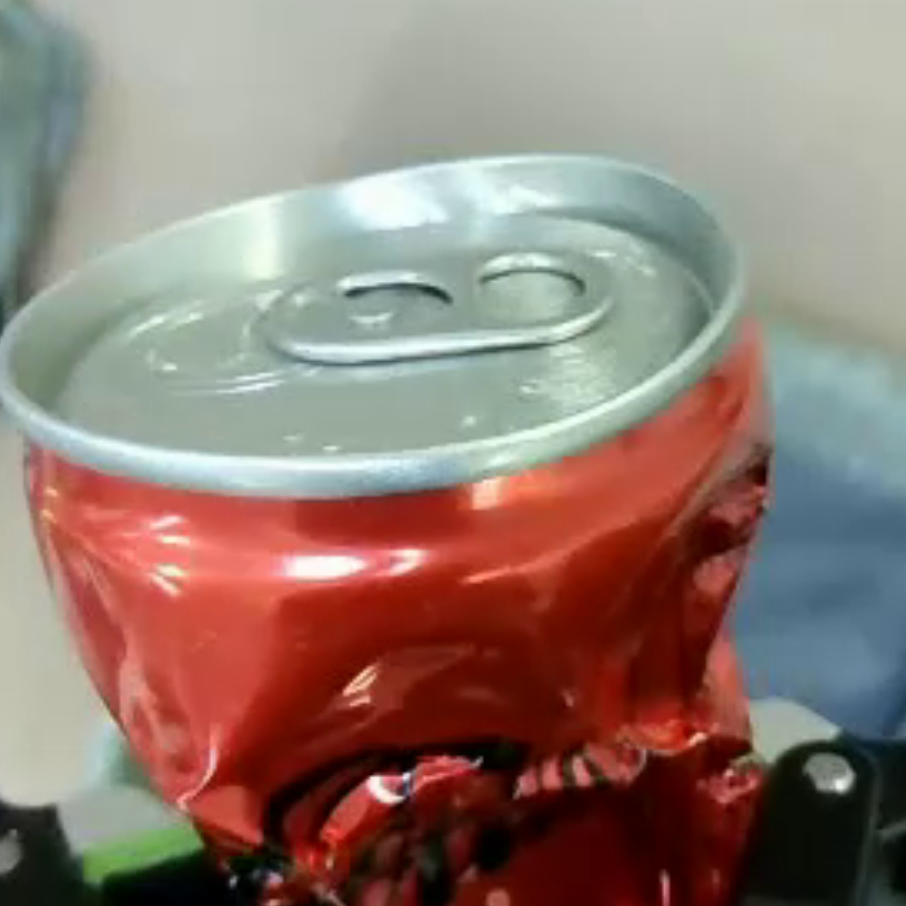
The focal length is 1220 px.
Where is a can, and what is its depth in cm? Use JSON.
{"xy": [401, 448], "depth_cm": 10.0}
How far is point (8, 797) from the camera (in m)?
0.377
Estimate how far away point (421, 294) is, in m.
0.134
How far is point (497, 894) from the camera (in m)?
0.105
